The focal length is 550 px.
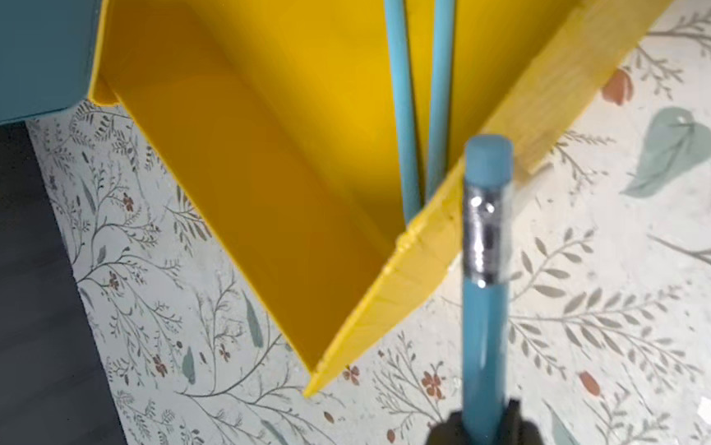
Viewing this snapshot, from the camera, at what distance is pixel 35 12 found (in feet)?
0.653

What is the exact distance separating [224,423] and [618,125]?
0.364 m

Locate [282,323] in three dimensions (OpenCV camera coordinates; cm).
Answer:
(-2.4, 3.3, 22.2)

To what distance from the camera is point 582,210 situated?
0.585ft

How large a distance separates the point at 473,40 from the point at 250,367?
26.8 centimetres

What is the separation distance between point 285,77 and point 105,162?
0.791 ft

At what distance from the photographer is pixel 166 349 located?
18.83 inches

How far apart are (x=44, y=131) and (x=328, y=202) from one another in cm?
36.9

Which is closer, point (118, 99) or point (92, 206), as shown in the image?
point (118, 99)

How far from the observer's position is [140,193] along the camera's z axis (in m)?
0.433

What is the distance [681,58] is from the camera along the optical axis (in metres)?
0.137

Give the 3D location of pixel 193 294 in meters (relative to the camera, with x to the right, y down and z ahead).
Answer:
(-0.101, 0.041, 0.418)

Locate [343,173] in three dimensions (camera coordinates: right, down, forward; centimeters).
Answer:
(-0.3, -2.2, 25.9)

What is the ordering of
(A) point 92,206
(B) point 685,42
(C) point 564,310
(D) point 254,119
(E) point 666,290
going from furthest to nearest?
(A) point 92,206
(D) point 254,119
(C) point 564,310
(E) point 666,290
(B) point 685,42

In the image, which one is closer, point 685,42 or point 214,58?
point 685,42

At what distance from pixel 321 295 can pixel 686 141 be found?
0.148 meters

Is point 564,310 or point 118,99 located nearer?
point 564,310

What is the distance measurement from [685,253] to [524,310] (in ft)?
0.230

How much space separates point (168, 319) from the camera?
459 mm

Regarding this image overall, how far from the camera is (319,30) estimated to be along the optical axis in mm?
239

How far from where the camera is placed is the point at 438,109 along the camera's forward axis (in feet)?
0.664

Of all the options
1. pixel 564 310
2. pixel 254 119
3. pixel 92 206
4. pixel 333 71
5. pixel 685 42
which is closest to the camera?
pixel 685 42

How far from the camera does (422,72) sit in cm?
20.5
